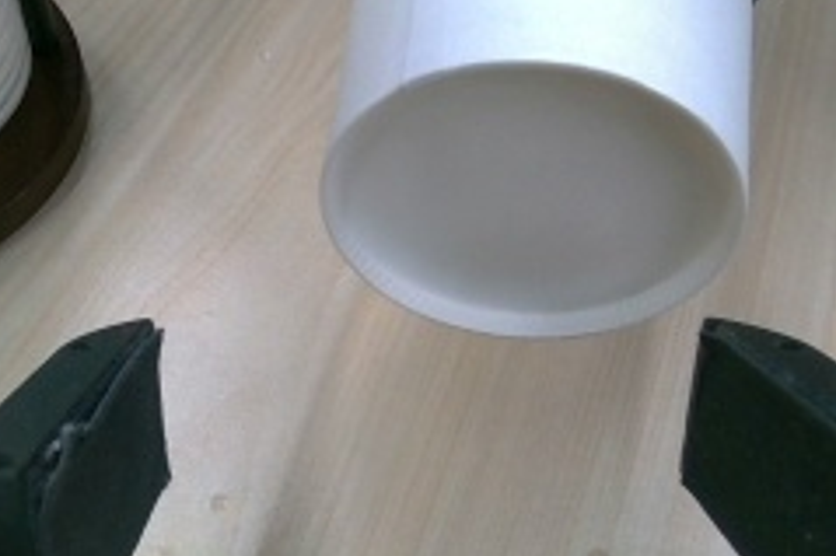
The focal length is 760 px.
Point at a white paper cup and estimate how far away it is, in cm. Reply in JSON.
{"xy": [536, 166], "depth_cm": 9.4}
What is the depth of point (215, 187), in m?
0.20
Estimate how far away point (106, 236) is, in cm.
19.0
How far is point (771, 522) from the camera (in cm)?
8.3
